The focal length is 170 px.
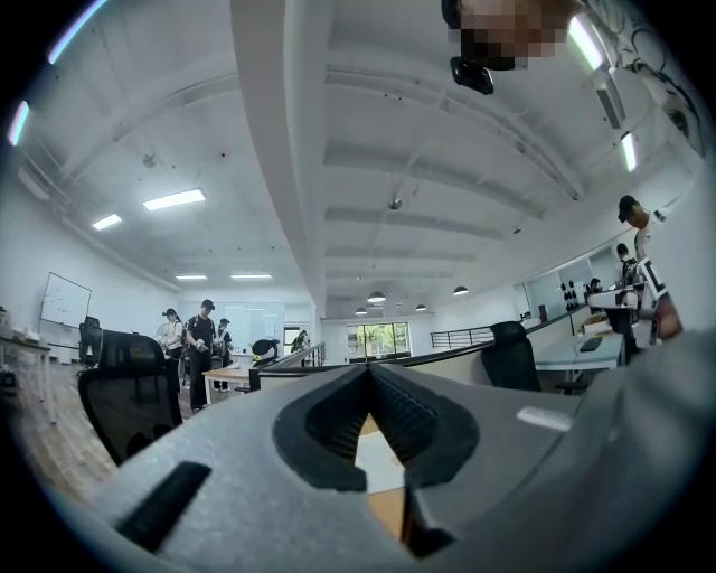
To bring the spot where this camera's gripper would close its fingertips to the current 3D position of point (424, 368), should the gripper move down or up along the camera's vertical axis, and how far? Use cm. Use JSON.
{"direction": "down", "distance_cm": 45.3}

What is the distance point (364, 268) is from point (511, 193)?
4.645 meters

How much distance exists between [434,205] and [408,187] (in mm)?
1041

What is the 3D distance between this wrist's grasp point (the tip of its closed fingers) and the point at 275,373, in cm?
90.0

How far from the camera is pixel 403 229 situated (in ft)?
13.701

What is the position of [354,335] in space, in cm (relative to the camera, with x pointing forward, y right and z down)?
(608.5, -36.0, 193.8)

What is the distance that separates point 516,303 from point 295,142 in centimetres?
681.5

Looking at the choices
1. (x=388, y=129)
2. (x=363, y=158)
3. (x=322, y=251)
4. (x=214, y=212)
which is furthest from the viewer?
(x=322, y=251)

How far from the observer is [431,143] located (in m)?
1.988

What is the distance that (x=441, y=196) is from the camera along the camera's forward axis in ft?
10.361

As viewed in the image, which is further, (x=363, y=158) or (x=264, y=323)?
(x=264, y=323)

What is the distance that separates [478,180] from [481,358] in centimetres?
329.5

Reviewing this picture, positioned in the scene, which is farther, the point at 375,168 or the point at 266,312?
the point at 266,312

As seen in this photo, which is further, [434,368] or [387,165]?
[387,165]

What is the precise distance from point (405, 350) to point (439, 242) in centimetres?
409.9

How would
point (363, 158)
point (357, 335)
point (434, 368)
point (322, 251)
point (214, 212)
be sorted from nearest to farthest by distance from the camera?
1. point (434, 368)
2. point (363, 158)
3. point (214, 212)
4. point (322, 251)
5. point (357, 335)

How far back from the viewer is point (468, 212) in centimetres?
361.1

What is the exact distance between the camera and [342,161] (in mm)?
2171

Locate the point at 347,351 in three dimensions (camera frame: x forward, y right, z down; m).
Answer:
(5.862, -0.597, 2.512)

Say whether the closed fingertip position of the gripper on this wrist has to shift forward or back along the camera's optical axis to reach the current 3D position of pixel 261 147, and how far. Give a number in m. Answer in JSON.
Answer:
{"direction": "forward", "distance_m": 0.597}

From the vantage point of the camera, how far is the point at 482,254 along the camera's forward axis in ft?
17.634

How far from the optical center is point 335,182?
274.7 centimetres

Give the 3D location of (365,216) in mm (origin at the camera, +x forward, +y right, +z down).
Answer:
(3628, 32, -1482)

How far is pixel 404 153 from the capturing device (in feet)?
7.204

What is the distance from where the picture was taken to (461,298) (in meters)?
6.186

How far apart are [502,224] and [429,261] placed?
2603mm

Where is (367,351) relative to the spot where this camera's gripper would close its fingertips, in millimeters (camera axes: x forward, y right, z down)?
(5828, 126, 2485)
